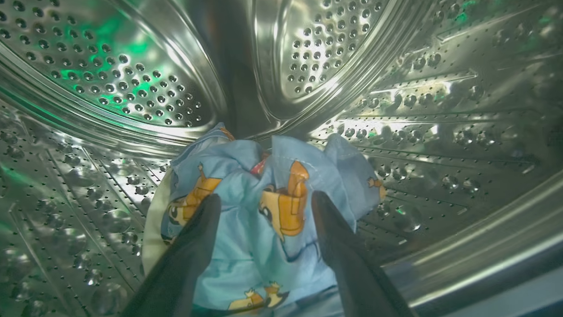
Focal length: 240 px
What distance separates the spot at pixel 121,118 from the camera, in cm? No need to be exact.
Looks like 29 centimetres.
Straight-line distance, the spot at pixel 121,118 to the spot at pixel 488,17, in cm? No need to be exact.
That's roughly 41 centimetres.
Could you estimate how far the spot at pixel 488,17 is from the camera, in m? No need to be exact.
I'd say 0.21 metres.
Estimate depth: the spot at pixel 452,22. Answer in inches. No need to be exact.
I'd say 9 inches.
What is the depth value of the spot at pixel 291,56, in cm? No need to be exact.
Its depth is about 29 centimetres.
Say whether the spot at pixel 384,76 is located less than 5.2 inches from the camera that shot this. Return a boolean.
False
